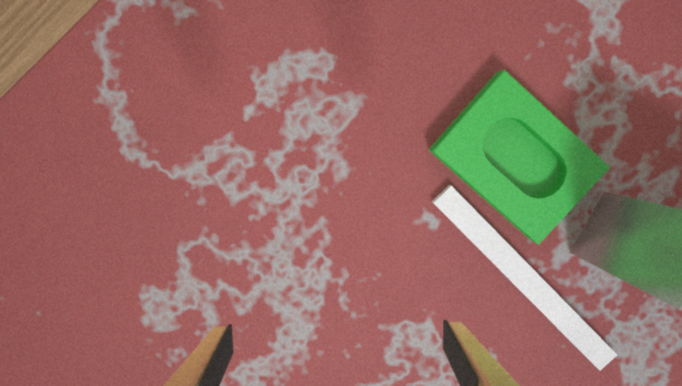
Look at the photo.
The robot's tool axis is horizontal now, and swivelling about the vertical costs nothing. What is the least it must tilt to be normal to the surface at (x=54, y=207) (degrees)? About 90°.
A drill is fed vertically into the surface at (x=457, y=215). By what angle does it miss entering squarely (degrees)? About 0°.
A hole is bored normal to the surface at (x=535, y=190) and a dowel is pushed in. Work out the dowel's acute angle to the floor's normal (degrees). About 0°.
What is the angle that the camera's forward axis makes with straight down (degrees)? About 8°.
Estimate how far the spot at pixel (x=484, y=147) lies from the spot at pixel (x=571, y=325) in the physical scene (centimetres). About 9 cm.
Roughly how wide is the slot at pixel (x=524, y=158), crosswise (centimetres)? About 2 cm.
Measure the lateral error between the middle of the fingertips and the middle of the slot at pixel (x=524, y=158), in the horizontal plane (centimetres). About 9 cm.
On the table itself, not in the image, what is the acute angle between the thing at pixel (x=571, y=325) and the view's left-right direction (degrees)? About 45°.
